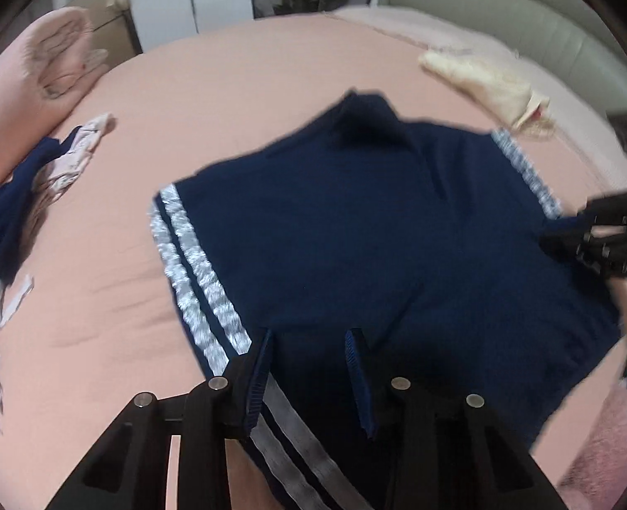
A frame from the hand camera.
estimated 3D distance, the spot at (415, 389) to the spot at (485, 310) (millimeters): 136
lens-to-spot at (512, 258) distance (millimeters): 186
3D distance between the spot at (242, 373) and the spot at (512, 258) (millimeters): 240
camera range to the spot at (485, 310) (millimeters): 165
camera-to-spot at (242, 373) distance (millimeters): 85
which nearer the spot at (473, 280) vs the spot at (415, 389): spot at (415, 389)
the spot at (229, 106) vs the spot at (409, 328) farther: spot at (229, 106)
